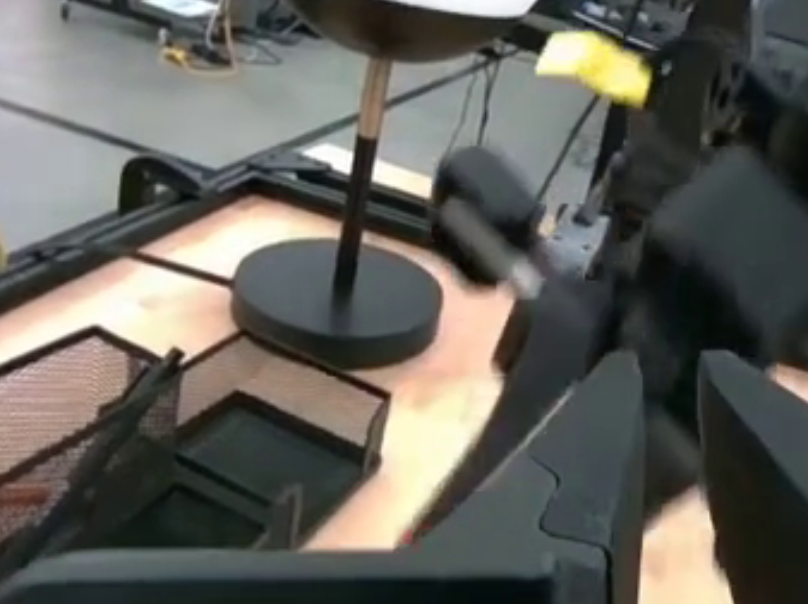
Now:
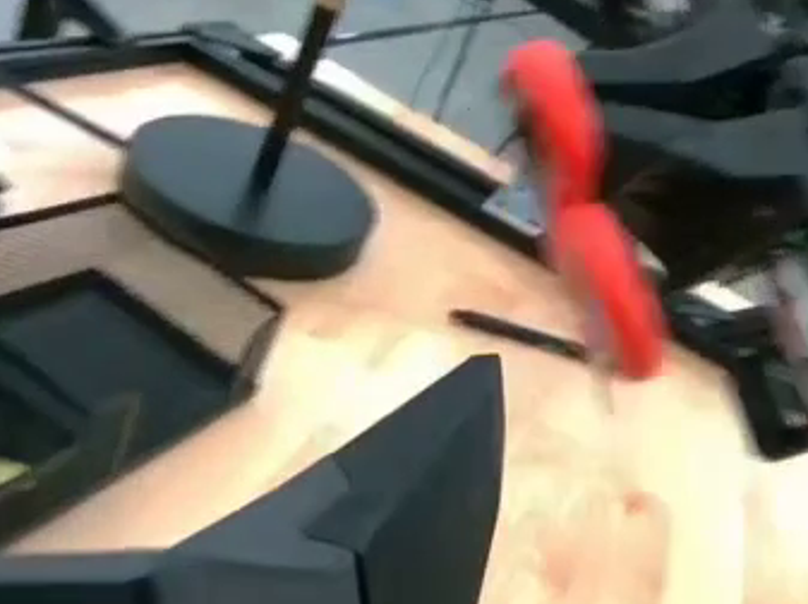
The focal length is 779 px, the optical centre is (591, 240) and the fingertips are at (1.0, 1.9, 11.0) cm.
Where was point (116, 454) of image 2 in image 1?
[292, 533]
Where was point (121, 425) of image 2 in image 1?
[292, 509]
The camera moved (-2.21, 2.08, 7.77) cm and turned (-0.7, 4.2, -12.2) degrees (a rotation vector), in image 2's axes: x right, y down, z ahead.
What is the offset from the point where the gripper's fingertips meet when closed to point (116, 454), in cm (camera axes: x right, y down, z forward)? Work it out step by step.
Match in image 1: (292, 533)
Lens distortion: small
With the camera's turn undone = (292, 533) rotated by (0.7, -4.2, 12.2) degrees = (170, 454)
Disparity in x = 170 - 116 = 54 px
Pixels from centre = 170 - 591 = -421 px
Depth = (focal length * move right - pixels from centre * move ahead) / disparity = (779 * (-2.21) - (-421) * 7.77) / 54 = (-1721.59 - (-3271.17)) / 54 = 1549.58 / 54 = 28.7 cm
Right of the camera: about -17.7 cm
Down from the camera: about 8.0 cm
Offset = (right, down, depth) - fingertips = (-17.7, 8.0, 28.7) - (1.0, 1.9, 11.0) = (-18.7, 6.1, 17.7) cm
Between the fingers? no
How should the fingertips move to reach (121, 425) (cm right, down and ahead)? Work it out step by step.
Match in image 1: (292, 509)
Lens distortion: small
With the camera's turn undone = (292, 509) rotated by (0.7, -4.2, 12.2) degrees = (175, 430)
Disparity in x = 175 - 121 = 54 px
Pixels from centre = 175 - 591 = -416 px
Depth = (focal length * move right - pixels from centre * move ahead) / disparity = (779 * (-2.21) - (-416) * 7.77) / 54 = (-1721.59 - (-3232.32)) / 54 = 1510.73 / 54 = 28.0 cm
Right of the camera: about -17.1 cm
Down from the camera: about 6.7 cm
Offset = (right, down, depth) - fingertips = (-17.1, 6.7, 28.0) - (1.0, 1.9, 11.0) = (-18.1, 4.8, 17.0) cm
Between the fingers? no
